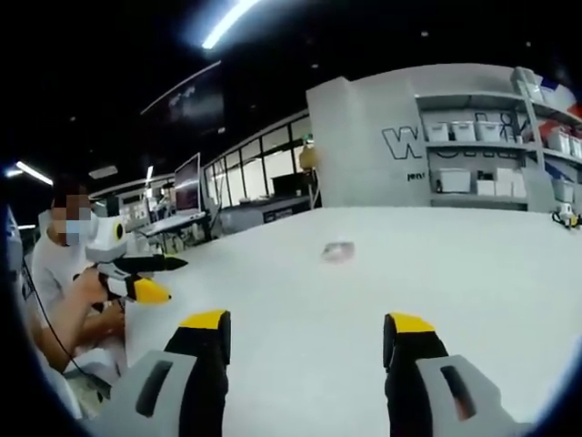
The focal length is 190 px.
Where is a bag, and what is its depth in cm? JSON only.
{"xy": [338, 251], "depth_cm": 43.1}
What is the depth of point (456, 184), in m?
1.658
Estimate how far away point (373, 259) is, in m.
0.402
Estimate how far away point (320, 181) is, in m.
2.962
